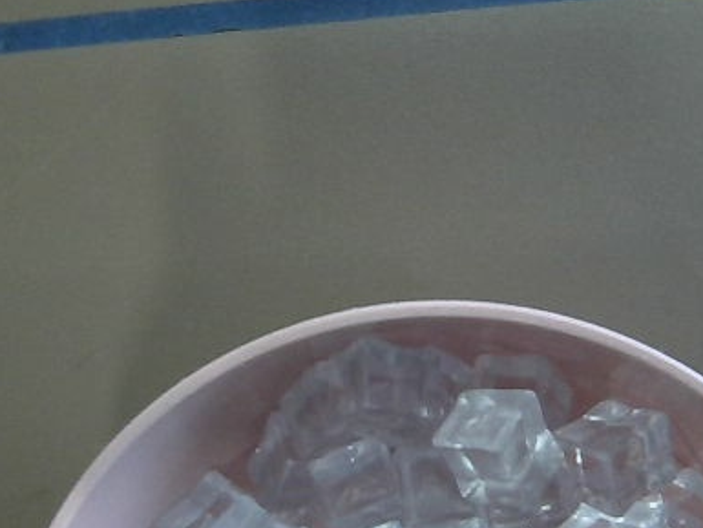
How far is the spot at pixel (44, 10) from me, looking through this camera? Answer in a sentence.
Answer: Relative to the camera, the spot at pixel (44, 10) sits at a depth of 29.7 cm.
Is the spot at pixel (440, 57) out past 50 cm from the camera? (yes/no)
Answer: no
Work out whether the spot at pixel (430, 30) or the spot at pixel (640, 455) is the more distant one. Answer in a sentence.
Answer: For the spot at pixel (430, 30) versus the spot at pixel (640, 455), the deeper object is the spot at pixel (430, 30).
